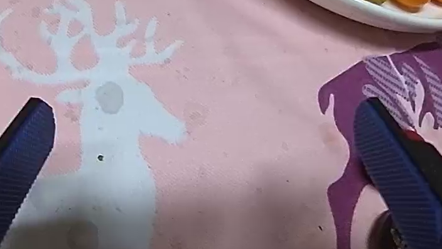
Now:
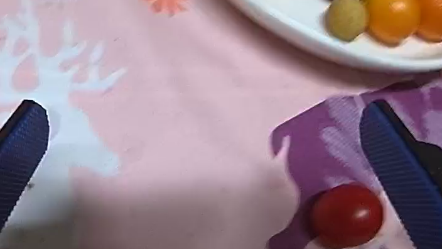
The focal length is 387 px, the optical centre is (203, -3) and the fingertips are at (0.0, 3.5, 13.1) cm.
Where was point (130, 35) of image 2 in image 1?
[181, 10]
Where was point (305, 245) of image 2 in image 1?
[361, 190]
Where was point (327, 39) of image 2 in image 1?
[360, 3]
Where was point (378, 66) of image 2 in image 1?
[406, 26]
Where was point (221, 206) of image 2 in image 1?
[283, 161]
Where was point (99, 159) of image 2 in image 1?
[166, 126]
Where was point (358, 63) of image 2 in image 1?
[389, 24]
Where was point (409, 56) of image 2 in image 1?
[431, 17]
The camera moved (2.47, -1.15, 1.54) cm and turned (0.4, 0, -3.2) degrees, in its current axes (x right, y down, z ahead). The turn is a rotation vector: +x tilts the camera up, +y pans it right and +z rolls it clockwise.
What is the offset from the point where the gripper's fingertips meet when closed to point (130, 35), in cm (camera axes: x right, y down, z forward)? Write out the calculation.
Same point in image 1: (181, 10)
Lens distortion: small
With the camera's turn undone = (181, 10) rotated by (-0.4, 0, 3.2) degrees = (180, 11)
Parallax in x = 180 - 130 = 50 px
Pixels from centre = 180 - 203 = -23 px
Depth = (focal length * move right - pixels from centre * move ahead) / parallax = (387 * 2.47 - (-23) * 1.54) / 50 = (955.89 - (-35.42)) / 50 = 991.31 / 50 = 19.8 cm
Right of the camera = (x - centre x) * depth / focal length = (130 - 203) * 19.8 / 387 = -3.7 cm
Down from the camera = (y - centre y) * depth / focal length = (35 - (-3)) * 19.8 / 387 = 1.9 cm
From the fingertips = (right, down, depth) - fingertips = (-3.7, 1.9, 19.8) - (0.0, 3.5, 13.1) = (-3.7, -1.6, 6.7) cm
Would closing now pinch that exact spot? no
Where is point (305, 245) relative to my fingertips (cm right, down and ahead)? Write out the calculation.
Same point in image 1: (361, 190)
Lens distortion: too large to triangulate
Estimated depth ~ 14.0 cm
Right of the camera ~ 4.5 cm
Down from the camera ~ 10.8 cm
From the fingertips = (right, down, depth) - fingertips = (4.5, 10.8, 14.0) - (0.0, 3.5, 13.1) = (4.5, 7.3, 0.9) cm
Would closing now pinch that exact spot? no
